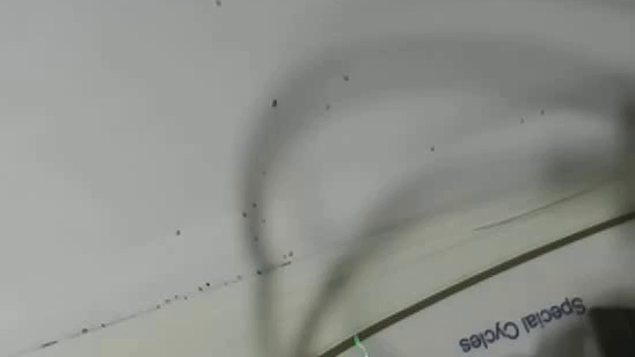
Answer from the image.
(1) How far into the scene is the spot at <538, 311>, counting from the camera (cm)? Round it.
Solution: About 26 cm.
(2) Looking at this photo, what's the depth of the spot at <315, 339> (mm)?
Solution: About 274 mm.
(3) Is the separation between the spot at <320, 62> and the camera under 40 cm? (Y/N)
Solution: Y.
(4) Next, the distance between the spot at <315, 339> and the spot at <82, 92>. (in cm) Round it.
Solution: About 10 cm.
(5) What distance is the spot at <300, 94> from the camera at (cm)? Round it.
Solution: About 26 cm.
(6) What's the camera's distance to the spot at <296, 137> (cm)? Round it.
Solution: About 27 cm.
